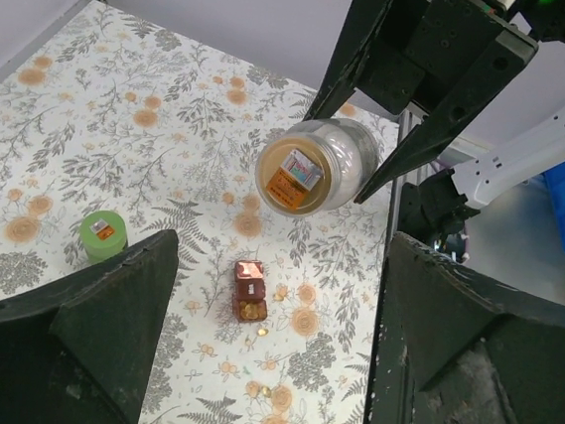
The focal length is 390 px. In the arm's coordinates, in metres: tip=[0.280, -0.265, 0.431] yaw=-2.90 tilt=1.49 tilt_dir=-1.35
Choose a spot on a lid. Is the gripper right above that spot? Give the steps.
Lid: at (103, 232)
Where the gripper would land: (194, 392)
Error right in the picture ~ -0.133 m
Error up in the picture ~ 0.144 m
Picture right, in the arm's axes = (cos(yaw), sin(yaw)) = (cos(-2.90), sin(-2.90)) = (-0.971, -0.239)
Picture up, in the arm's axes = (-sin(yaw), cos(yaw)) = (0.239, -0.971)
Move = error right * picture right + error up * picture up = -0.133 * (-0.971, -0.239) + 0.144 * (0.239, -0.971) = (0.164, -0.108) m
New position = tip + move = (0.280, -0.265) + (0.164, -0.108) = (0.444, -0.373) m
Distance to move = sqrt(0.164**2 + (-0.108)**2) = 0.196 m
Lined up (within 0.02 m)? 0.196 >= 0.02, so no
